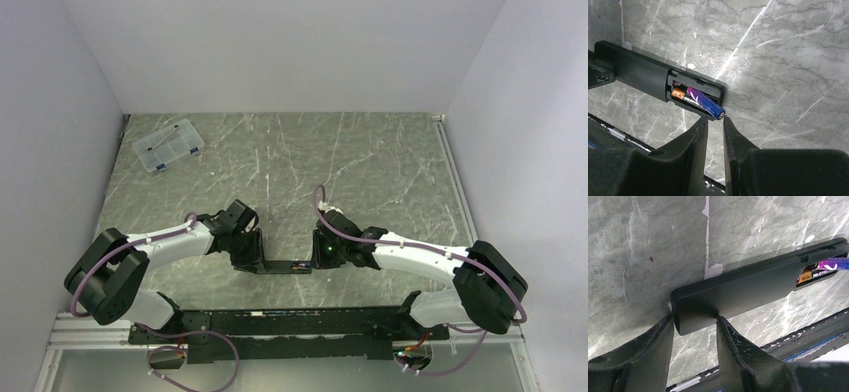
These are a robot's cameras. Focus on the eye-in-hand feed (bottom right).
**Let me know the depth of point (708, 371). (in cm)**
23.3 centimeters.

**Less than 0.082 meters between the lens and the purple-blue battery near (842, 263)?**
No.

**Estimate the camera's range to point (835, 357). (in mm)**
459 millimeters.

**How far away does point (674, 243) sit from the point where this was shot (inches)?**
4.4 inches.

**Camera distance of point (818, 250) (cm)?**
17.1 centimeters.

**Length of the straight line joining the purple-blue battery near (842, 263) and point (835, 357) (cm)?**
35.1 centimeters.

